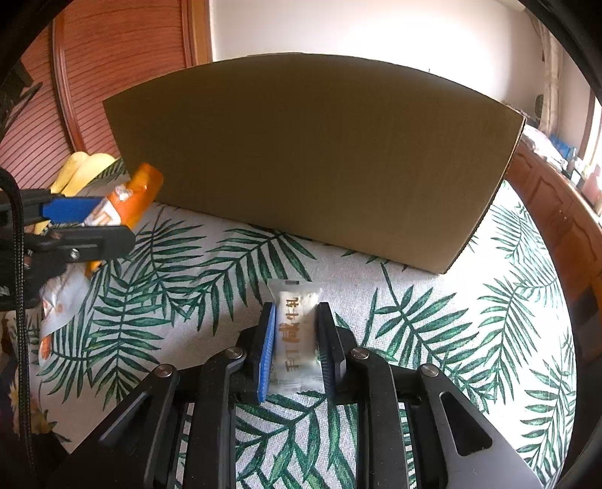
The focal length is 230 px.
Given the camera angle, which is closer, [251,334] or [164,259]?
[251,334]

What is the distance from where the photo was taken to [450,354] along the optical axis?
10.6 centimetres

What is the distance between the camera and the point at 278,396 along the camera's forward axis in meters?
0.098

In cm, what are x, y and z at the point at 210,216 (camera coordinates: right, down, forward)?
(-7.2, -2.9, 18.8)

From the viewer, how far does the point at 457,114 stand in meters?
0.069

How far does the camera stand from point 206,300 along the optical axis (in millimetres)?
135

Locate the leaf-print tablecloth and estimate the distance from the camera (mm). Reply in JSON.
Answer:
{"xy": [451, 339], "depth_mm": 112}

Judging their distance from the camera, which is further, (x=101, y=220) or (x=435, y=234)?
(x=435, y=234)

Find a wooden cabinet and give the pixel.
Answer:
(557, 211)

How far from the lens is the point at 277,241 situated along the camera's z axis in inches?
6.60

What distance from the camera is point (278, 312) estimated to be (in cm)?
11.2

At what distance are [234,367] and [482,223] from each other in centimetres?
25.5

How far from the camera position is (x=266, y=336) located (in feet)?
0.298

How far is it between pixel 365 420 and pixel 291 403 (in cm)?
5.9

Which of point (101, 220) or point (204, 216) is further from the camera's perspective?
point (204, 216)

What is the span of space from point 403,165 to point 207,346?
0.463 ft

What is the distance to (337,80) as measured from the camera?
0.261 feet

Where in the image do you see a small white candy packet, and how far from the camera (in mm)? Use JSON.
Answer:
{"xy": [295, 335], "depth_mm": 106}

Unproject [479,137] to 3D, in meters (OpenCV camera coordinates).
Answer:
(0.084, -0.051, 0.071)

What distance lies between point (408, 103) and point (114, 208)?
15.8cm
